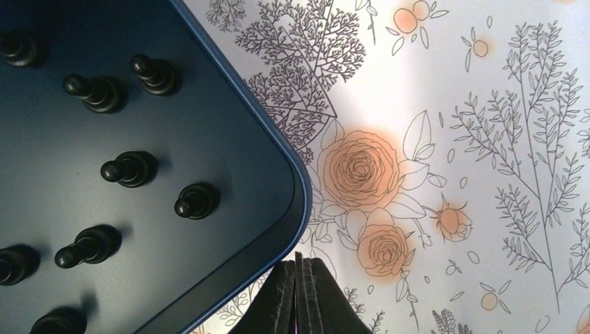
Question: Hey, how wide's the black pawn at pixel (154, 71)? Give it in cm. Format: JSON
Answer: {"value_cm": 1.4}

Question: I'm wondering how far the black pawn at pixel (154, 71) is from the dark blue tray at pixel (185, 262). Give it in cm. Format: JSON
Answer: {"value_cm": 8.4}

